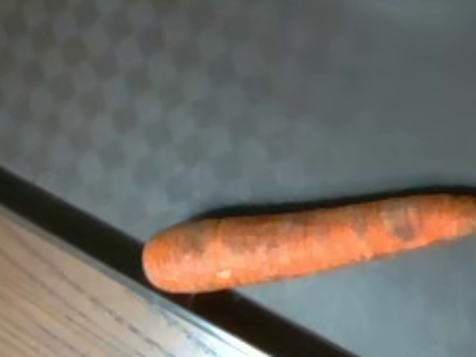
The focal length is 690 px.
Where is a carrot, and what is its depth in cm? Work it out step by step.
Pixel: (213, 253)
Edges: (316, 212), (324, 271)
Size in pixels = sqrt((324 - 316)**2 + (271 - 212)**2) = 60 px
Actual size ~ 2.2 cm
Distance from the camera = focal length * actual size / size in pixels = 690 * 2.2 / 60 = 25.3 cm
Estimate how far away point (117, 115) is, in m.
0.299
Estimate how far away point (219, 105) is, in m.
0.283
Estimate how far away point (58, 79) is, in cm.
30.8
